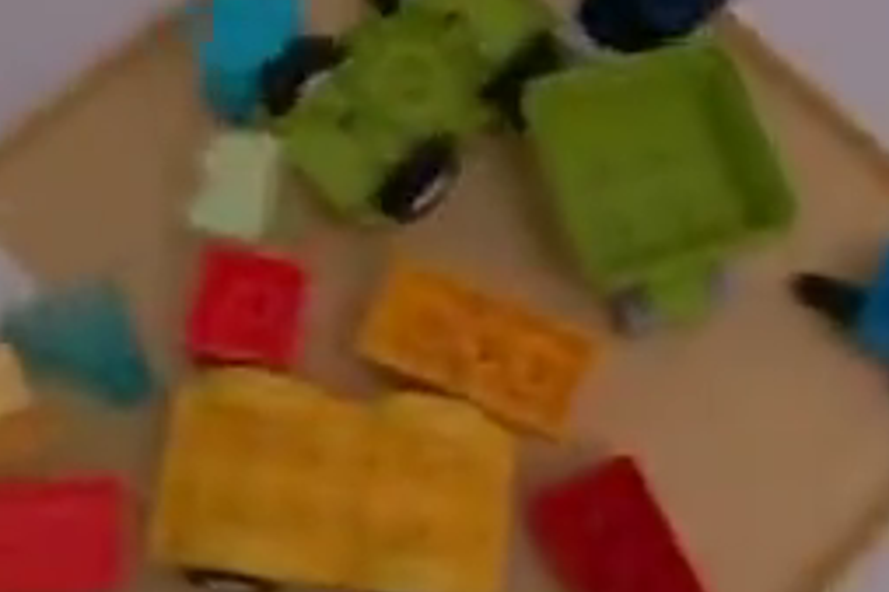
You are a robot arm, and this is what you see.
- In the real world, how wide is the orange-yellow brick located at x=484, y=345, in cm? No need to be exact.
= 3
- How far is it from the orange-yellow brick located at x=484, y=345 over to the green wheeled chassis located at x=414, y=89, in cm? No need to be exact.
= 8
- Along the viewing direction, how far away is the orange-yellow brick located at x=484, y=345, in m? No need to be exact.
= 0.39
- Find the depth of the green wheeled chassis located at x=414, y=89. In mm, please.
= 417
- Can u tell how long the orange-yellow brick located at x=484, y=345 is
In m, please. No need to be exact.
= 0.07
